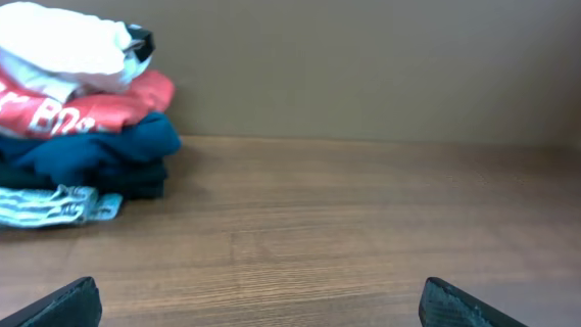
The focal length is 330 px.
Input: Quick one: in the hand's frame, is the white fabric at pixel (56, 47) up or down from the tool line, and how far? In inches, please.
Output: up 1.7 in
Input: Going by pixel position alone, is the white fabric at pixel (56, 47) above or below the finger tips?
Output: above
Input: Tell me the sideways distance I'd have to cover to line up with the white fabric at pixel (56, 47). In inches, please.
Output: left 8.1 in
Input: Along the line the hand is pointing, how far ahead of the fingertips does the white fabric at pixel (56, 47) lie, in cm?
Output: approx. 27.9 cm
